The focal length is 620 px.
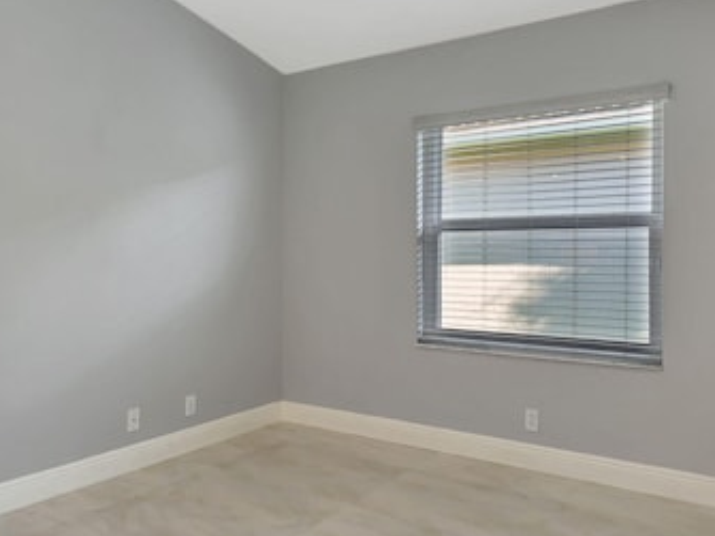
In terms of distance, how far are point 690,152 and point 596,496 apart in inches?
68.4

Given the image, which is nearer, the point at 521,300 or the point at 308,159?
the point at 521,300

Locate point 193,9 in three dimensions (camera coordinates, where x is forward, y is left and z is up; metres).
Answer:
(3.78, 0.98, 1.53)

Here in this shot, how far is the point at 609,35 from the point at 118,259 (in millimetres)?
2834

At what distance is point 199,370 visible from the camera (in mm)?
3813

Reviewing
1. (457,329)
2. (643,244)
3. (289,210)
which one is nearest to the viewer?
(643,244)

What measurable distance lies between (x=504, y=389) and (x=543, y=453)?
0.41 meters

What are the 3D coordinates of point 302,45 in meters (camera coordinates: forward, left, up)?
(4.05, 0.36, 1.41)

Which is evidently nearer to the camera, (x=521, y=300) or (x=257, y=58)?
(x=521, y=300)

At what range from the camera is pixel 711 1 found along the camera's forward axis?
9.75 ft

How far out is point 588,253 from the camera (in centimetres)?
333

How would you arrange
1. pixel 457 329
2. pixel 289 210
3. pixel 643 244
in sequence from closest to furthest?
pixel 643 244 → pixel 457 329 → pixel 289 210

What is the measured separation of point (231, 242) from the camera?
4.06 metres

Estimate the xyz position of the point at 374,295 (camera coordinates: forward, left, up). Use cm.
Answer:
(404, -11, -19)

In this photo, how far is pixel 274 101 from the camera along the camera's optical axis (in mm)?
4406

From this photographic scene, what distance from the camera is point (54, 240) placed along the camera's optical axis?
3087 millimetres

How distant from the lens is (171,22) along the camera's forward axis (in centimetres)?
368

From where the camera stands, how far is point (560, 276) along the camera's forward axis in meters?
3.42

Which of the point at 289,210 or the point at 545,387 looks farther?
the point at 289,210

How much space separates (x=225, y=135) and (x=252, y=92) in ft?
1.36

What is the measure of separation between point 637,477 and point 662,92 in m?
1.91

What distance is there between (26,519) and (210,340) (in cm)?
146

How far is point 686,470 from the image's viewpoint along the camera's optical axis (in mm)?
2955
